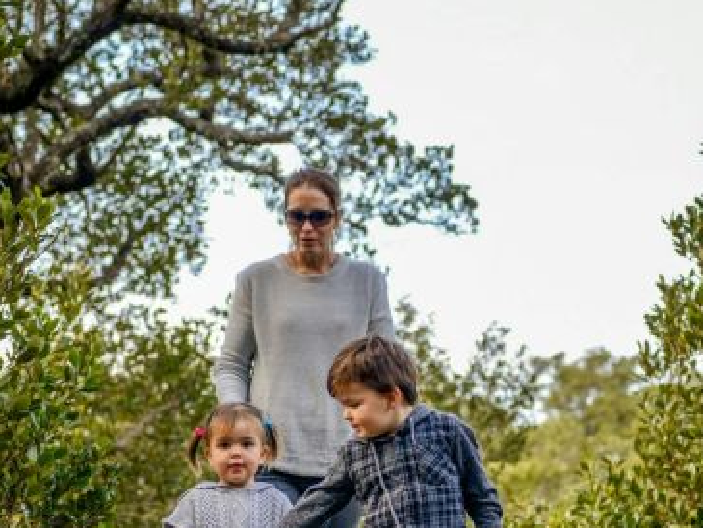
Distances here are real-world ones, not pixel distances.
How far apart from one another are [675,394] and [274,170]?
27.3ft

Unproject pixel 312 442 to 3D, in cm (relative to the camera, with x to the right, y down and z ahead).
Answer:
(-16, 76, 437)

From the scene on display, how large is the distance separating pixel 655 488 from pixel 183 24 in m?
7.50

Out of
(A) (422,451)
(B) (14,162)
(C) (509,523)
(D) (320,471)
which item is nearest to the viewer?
(A) (422,451)

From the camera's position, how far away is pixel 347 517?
14.1ft

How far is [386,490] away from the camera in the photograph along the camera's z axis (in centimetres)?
351

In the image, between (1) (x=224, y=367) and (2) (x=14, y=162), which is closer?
(1) (x=224, y=367)

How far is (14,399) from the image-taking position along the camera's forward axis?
3.44 m

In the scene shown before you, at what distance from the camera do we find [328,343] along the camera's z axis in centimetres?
450

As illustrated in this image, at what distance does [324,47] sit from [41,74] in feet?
11.2

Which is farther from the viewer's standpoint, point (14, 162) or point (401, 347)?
point (14, 162)

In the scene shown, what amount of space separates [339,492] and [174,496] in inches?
310

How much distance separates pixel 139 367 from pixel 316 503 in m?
8.00

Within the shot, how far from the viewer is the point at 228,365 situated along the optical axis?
463 centimetres

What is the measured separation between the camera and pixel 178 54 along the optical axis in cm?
1142

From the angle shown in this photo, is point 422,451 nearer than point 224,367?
Yes

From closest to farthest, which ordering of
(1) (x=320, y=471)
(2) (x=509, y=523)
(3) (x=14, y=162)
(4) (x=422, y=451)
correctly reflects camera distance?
(4) (x=422, y=451) < (1) (x=320, y=471) < (2) (x=509, y=523) < (3) (x=14, y=162)

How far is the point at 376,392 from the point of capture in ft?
11.7

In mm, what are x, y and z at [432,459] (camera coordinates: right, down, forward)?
(280, 677, 3524)

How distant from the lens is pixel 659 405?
14.5 feet

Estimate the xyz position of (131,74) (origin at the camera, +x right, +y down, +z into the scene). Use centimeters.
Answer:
(-240, -206, 1165)

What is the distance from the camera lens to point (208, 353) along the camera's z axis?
458 inches

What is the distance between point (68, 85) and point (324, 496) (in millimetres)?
9178
